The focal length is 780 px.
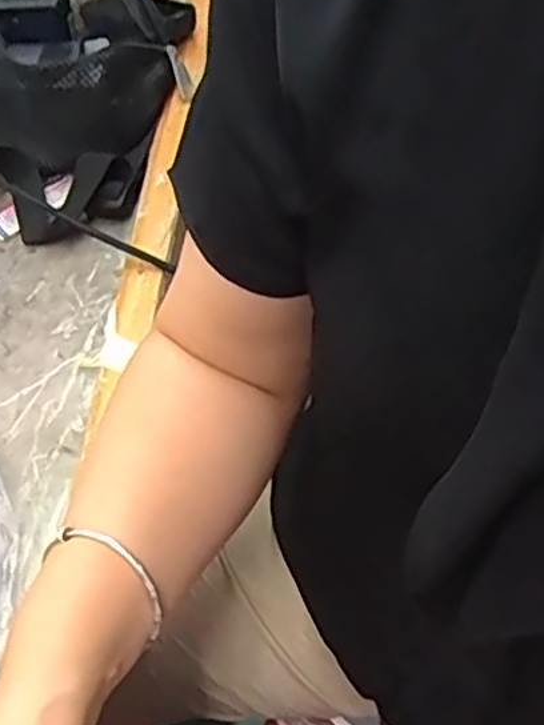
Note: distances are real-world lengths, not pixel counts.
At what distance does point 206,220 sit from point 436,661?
8.30 inches

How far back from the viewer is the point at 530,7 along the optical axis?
208 millimetres

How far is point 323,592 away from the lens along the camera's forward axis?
0.420 m

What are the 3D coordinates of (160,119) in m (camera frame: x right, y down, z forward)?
(-0.087, -0.183, 0.614)

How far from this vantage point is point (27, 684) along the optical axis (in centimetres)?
27.4

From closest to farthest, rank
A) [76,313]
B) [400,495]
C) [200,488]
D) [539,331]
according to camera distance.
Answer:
1. [539,331]
2. [400,495]
3. [200,488]
4. [76,313]

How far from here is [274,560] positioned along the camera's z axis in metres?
0.496

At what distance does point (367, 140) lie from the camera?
0.244 metres

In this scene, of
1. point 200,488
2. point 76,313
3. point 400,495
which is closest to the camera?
point 400,495

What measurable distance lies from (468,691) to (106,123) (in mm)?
483

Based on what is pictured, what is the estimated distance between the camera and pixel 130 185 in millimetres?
579

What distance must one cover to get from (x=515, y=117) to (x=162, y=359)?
20.9 centimetres

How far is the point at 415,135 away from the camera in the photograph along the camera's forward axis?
0.772 ft

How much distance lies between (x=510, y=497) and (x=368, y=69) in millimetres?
132

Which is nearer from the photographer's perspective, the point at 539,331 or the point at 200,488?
the point at 539,331

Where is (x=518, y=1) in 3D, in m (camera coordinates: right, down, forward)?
(0.058, -0.086, 0.209)

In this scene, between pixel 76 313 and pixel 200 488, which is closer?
pixel 200 488

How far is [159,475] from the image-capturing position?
13.65 inches

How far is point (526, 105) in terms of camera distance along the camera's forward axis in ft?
0.710

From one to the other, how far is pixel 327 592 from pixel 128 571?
0.135 meters

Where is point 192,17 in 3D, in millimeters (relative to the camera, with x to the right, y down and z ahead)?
(-67, -276, 665)

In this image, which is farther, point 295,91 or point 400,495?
point 400,495
